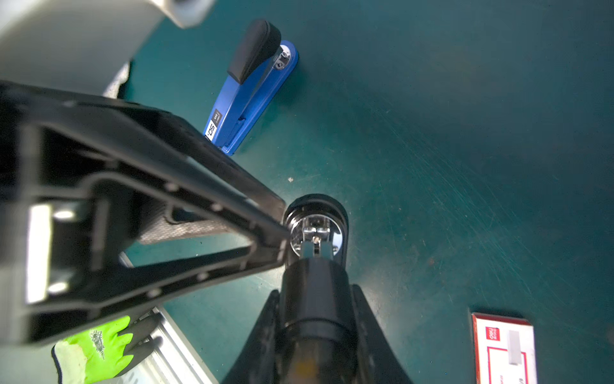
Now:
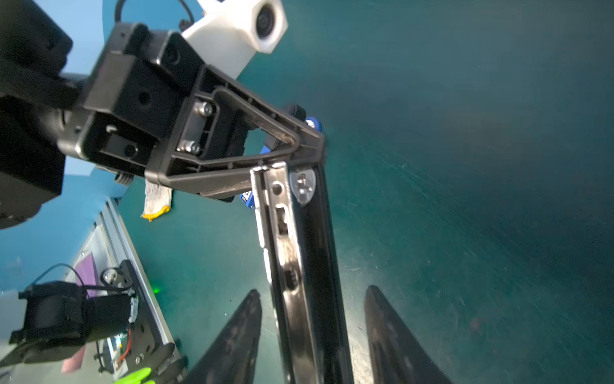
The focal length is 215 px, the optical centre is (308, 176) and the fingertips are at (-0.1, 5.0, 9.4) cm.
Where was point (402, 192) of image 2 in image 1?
[383, 140]
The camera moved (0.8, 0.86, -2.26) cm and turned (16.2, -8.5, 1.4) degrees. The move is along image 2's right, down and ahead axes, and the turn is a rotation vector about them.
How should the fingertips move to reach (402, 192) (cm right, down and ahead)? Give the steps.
Match in image 1: (383, 140)
Lens distortion: small
With the camera's turn undone = (383, 140) rotated by (-16.2, 8.5, -1.4) degrees = (420, 199)
Parallax in x = 420 - 402 = 18 px
Pixels from centre = 420 - 308 = 112 px
Depth = (focal length × move right - pixels from centre × move ahead) / parallax = (215 × 0.8 - 112 × (-2.26)) / 18 = (172 - (-253.12)) / 18 = 425.12 / 18 = 23.6 cm
Right of the camera = (x - centre x) × depth / focal length = (402 - 308) × 23.6 / 215 = 10.3 cm
Down from the camera = (y - centre y) × depth / focal length = (192 - 176) × 23.6 / 215 = 1.8 cm
From the fingertips = (right, down, depth) - fingertips = (10.3, 1.8, 23.6) - (-0.1, 5.0, 9.4) = (10.4, -3.2, 14.2) cm
Between the fingers? no
